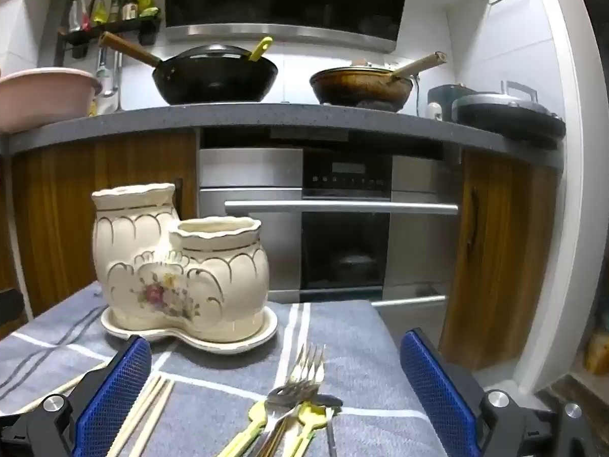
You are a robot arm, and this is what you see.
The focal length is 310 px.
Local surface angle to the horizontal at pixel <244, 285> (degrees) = 87
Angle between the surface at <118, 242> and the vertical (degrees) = 10
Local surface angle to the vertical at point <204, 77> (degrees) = 39
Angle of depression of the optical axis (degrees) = 11
